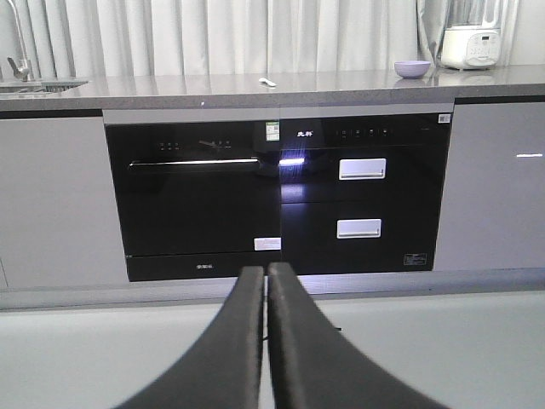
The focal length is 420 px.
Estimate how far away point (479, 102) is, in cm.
141.6
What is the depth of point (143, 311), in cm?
162.4
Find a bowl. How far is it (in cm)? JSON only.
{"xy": [405, 68], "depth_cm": 155.8}
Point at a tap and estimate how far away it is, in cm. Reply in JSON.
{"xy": [23, 72], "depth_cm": 179.1}
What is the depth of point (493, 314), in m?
1.55
